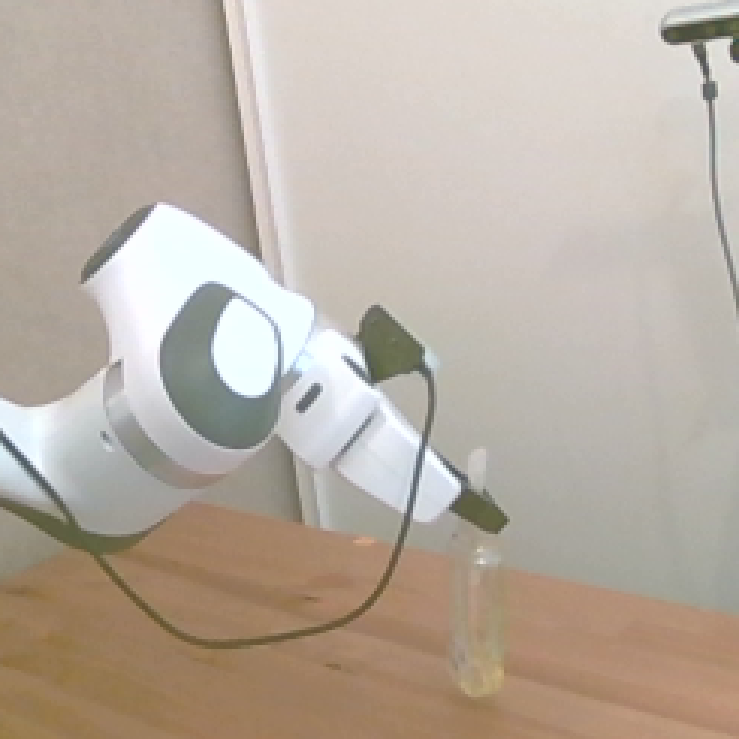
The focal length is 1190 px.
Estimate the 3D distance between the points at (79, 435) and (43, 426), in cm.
3.4
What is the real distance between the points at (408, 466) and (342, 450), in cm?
4.2
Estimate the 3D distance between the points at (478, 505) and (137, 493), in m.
0.275
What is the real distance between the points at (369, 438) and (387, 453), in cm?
1.5
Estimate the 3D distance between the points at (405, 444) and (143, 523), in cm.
16.6
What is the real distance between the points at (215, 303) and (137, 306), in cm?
4.8
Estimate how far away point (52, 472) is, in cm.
69.3
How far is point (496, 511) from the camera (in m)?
0.868
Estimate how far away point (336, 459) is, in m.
0.743
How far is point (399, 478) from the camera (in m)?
0.742
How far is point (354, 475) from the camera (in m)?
0.739
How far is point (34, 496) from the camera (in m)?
0.688
